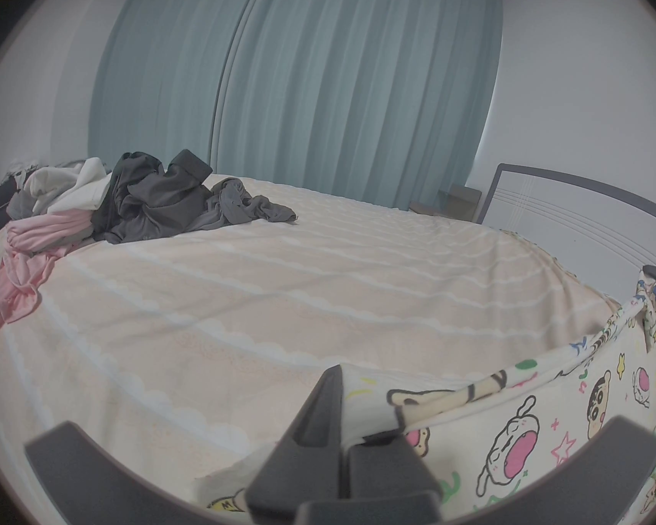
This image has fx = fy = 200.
<question>Depth to pixel (422, 300), please.</question>
<answer>Its depth is about 26.6cm.</answer>
<question>Quick check: how far is pixel (220, 385) from pixel (402, 241)?</question>
<answer>About 49.7cm apart.</answer>
<question>Pick the nearer of pixel (220, 385) and pixel (230, 290).</question>
<answer>Should be pixel (220, 385).</answer>
<question>What distance is there between pixel (191, 124) and pixel (336, 346)?</question>
<answer>It's about 160.1cm.</answer>
<question>does pixel (402, 241) exceed 100cm in distance from the camera</question>
<answer>nope</answer>
